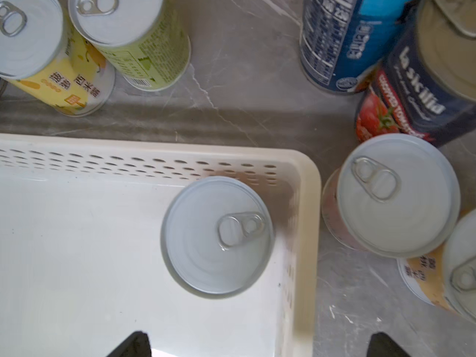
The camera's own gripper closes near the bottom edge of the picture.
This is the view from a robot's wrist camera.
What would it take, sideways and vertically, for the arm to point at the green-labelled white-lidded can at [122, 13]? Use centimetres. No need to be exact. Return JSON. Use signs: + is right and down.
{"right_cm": -10, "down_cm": -12}
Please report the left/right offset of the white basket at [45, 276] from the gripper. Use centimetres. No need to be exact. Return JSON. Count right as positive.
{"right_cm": -20}
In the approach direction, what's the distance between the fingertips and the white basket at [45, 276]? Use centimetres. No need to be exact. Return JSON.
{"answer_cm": 12}
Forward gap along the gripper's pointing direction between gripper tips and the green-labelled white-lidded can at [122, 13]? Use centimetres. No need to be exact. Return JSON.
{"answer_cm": 17}
